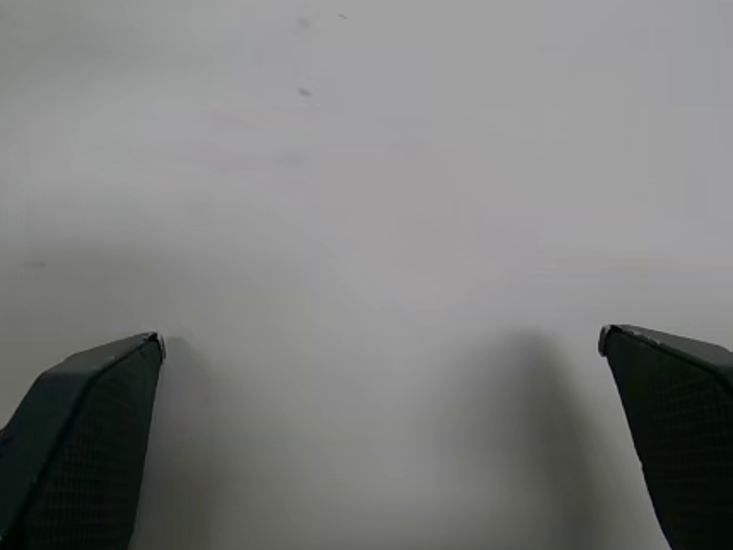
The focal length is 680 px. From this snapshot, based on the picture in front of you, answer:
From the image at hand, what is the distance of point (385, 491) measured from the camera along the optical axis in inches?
3.84

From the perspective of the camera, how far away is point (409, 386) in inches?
4.17

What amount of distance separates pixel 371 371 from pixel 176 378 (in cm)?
3.0

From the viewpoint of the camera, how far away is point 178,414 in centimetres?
9.8

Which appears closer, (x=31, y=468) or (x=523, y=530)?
(x=31, y=468)

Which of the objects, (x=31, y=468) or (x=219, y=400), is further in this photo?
(x=219, y=400)

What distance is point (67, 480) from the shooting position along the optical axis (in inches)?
2.52

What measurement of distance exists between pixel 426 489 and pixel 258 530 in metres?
0.025

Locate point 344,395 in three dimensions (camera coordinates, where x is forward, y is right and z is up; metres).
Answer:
(0.104, -0.004, -0.019)

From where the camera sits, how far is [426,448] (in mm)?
102

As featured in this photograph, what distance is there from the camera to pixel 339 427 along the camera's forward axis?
101 mm

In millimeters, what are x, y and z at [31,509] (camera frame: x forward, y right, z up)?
(58, -30, -21)

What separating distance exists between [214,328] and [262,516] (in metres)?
0.030

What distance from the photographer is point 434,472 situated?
0.100m

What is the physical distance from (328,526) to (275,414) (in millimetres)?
18

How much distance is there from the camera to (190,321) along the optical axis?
0.344 ft

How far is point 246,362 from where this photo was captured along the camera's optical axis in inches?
4.08

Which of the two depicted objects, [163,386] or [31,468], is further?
[163,386]

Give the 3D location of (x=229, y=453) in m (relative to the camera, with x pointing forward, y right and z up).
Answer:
(0.096, -0.020, -0.026)

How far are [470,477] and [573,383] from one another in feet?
0.078

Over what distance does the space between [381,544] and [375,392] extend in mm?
23
